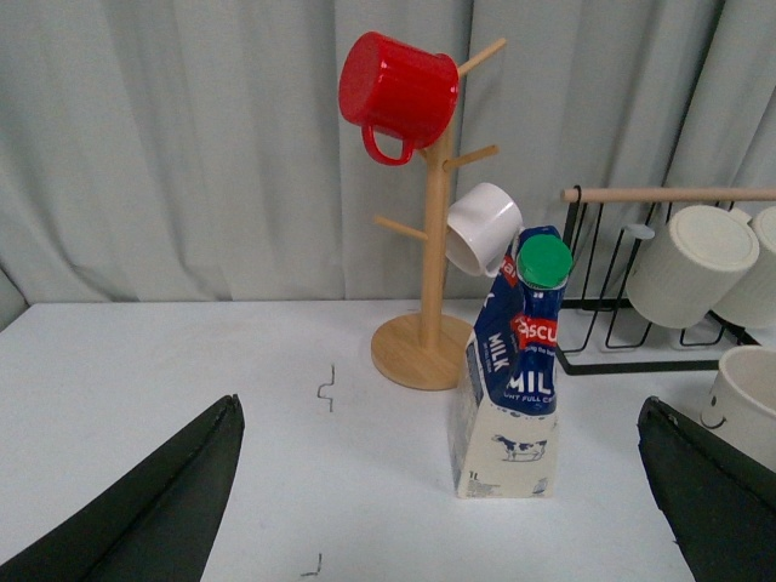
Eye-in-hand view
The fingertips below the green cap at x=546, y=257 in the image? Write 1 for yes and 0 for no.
1

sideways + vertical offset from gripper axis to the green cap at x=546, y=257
right 0.081 metres and down 0.047 metres

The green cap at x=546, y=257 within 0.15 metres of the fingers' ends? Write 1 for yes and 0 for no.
0

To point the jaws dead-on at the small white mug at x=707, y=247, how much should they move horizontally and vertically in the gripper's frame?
right 0.264 metres and down 0.098 metres

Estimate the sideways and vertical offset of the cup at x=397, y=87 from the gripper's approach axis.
left 0.002 metres and up 0.028 metres

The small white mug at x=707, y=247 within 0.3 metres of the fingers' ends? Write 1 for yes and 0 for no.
0

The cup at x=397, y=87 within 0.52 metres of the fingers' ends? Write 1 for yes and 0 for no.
1

